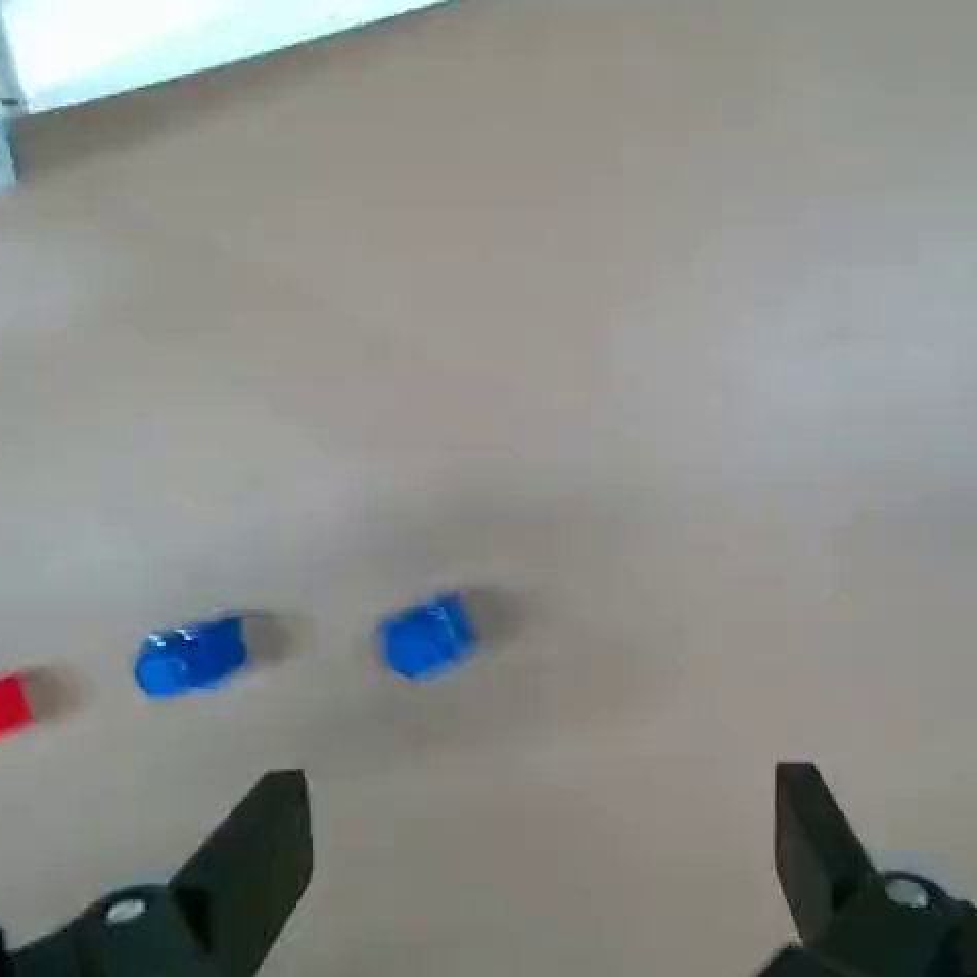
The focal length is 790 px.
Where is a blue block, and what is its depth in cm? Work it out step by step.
Pixel: (184, 659)
Endpoints: (136, 671), (245, 644)
Size in pixels = sqrt((245 - 136)^2 + (671 - 644)^2) = 112 px
True size: about 5.5 cm
Distance = focal length * true size / size in pixels = 790 * 5.5 / 112 = 38.8 cm
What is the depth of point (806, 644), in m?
0.425
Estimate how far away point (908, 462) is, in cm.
41.8
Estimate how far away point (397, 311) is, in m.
0.423
